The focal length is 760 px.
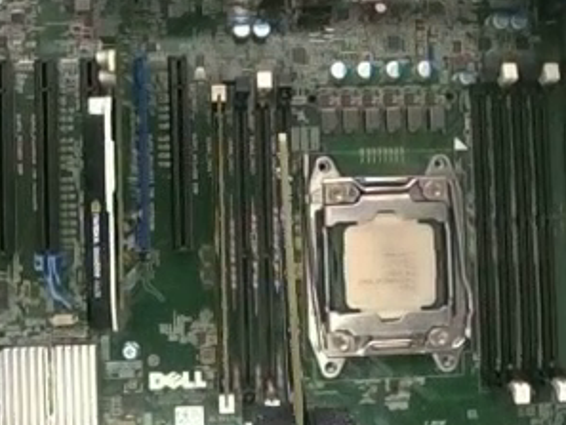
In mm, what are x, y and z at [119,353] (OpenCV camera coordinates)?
(-76, 65, 354)

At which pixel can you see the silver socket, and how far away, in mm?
(387,263), 357 mm

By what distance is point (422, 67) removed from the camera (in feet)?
1.166

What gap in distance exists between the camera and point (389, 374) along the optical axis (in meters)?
0.367

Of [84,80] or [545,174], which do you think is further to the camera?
[545,174]

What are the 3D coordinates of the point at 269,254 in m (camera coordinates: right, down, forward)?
(-0.006, 0.019, 0.357)

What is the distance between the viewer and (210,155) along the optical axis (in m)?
0.354

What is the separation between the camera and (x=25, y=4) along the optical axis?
1.129 ft

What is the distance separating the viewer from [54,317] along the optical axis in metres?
0.349

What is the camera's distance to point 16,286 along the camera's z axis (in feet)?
1.142

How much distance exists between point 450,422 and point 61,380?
0.183 m

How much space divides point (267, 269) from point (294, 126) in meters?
0.068

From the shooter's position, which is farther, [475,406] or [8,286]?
[475,406]

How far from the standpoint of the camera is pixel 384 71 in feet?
1.173

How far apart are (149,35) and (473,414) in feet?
0.778

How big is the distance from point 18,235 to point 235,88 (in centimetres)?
12.1

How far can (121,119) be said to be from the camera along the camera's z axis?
28.1cm
